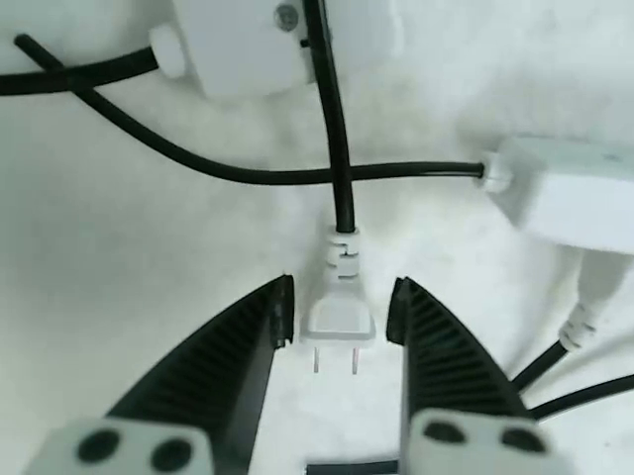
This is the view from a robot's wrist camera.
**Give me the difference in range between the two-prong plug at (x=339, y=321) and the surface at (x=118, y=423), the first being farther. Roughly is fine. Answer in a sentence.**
Behind the surface at (x=118, y=423), at a greater camera distance, sits the two-prong plug at (x=339, y=321), by 54 millimetres.

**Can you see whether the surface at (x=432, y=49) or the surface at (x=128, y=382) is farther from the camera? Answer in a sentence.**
Of the surface at (x=432, y=49) and the surface at (x=128, y=382), the one farther from the camera is the surface at (x=128, y=382).

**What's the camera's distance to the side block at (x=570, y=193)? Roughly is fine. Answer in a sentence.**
The camera sees the side block at (x=570, y=193) at a depth of 105 millimetres.

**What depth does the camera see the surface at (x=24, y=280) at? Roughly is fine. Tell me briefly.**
The camera depth at the surface at (x=24, y=280) is 145 millimetres.

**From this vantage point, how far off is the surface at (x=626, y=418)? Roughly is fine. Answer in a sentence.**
The distance from the camera to the surface at (x=626, y=418) is 165 millimetres.

